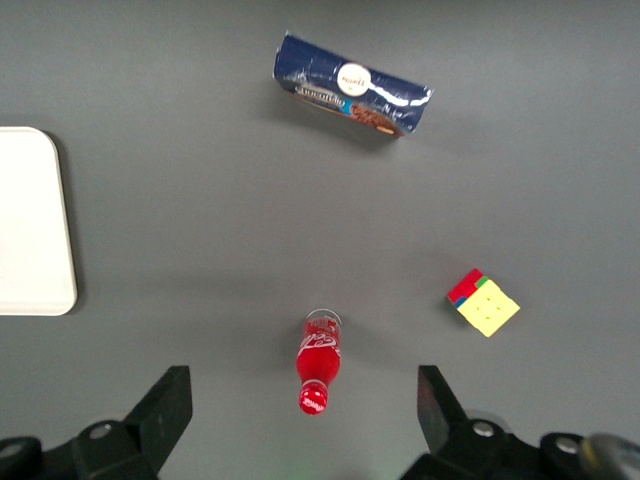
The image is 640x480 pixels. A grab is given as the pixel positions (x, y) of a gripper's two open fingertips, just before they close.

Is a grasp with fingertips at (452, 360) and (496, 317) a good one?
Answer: No

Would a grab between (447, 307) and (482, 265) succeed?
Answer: Yes

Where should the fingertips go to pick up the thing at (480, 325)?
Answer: [[457, 319], [498, 279]]

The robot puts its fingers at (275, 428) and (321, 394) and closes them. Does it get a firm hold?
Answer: No

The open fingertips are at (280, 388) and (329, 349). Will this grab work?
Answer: No

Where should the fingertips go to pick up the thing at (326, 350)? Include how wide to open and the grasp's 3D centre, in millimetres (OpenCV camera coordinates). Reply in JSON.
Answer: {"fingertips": [[294, 379], [335, 385]], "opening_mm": 44, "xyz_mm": [-11, 152, 411]}

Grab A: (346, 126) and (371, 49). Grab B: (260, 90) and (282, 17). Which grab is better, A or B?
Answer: A

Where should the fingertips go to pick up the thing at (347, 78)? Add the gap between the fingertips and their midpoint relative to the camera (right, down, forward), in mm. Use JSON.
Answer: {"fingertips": [[337, 120], [363, 48]], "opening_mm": 76, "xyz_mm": [27, -162, 401]}

